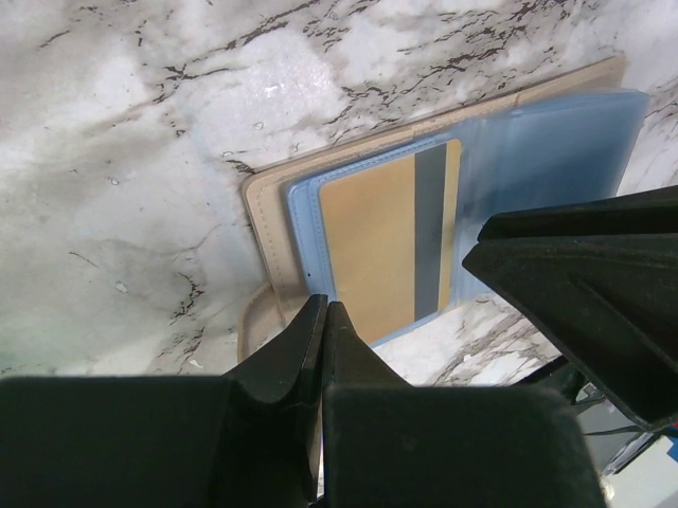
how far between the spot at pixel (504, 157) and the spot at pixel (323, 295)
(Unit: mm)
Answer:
87 mm.
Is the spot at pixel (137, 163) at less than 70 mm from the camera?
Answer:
No.
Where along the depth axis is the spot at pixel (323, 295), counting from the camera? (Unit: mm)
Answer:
151 mm.
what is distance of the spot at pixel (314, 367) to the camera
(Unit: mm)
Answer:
86 mm.
